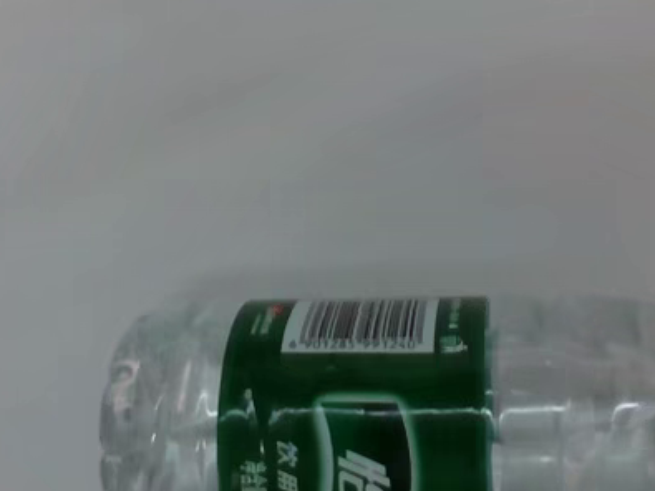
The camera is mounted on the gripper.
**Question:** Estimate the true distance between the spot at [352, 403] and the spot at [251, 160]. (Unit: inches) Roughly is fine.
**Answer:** About 5 inches

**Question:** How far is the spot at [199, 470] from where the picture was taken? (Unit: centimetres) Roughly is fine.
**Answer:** About 20 centimetres

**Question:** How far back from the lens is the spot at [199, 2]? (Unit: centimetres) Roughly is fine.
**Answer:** About 35 centimetres

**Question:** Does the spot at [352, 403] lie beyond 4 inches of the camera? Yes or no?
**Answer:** Yes

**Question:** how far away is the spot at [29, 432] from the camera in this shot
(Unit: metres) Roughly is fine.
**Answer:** About 0.27 metres

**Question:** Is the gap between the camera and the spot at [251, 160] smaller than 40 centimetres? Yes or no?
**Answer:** Yes

